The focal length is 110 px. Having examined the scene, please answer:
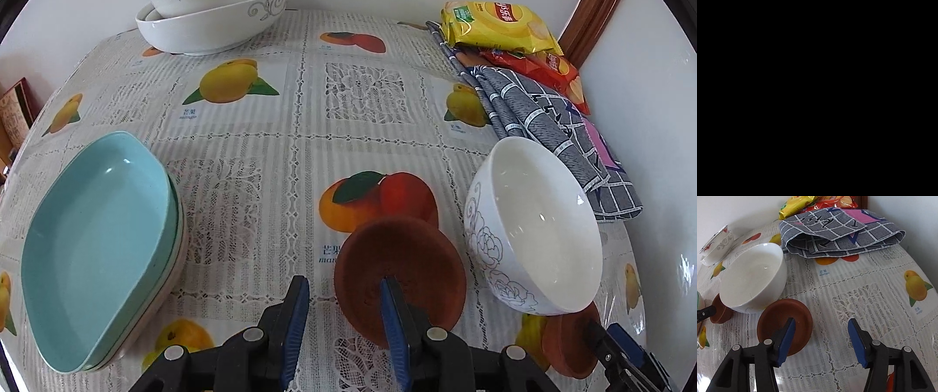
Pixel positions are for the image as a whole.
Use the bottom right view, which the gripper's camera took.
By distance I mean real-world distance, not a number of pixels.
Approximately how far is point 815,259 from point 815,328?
0.413ft

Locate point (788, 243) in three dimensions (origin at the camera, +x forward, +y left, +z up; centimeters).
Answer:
(16.5, 4.7, 8.1)

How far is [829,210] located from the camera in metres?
0.232

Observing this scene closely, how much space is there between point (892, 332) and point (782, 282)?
6.34 inches

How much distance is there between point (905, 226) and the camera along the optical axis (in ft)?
0.811

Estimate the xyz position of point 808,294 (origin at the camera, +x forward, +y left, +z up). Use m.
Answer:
(0.171, 0.013, -0.001)

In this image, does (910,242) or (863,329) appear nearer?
(863,329)

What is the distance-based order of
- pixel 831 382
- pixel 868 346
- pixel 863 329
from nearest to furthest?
pixel 868 346 < pixel 831 382 < pixel 863 329

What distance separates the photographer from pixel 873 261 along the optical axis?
0.186m

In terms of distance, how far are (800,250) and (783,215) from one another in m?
0.250

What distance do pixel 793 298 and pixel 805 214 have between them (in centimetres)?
22.8

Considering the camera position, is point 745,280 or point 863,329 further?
point 745,280

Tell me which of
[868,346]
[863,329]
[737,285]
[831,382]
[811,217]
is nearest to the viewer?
[868,346]

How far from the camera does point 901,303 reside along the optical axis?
13.6 cm

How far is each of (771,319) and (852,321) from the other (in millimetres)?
99

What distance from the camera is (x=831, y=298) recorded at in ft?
0.529

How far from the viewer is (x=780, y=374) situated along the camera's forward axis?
11.4 cm

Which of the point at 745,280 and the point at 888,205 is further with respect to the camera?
the point at 888,205

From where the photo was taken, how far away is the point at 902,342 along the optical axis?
10.8 centimetres

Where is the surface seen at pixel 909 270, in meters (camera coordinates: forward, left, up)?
(0.162, -0.177, 0.044)

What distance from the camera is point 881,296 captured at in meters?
0.149

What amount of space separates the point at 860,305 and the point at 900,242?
36.1 cm

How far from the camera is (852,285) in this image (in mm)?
166
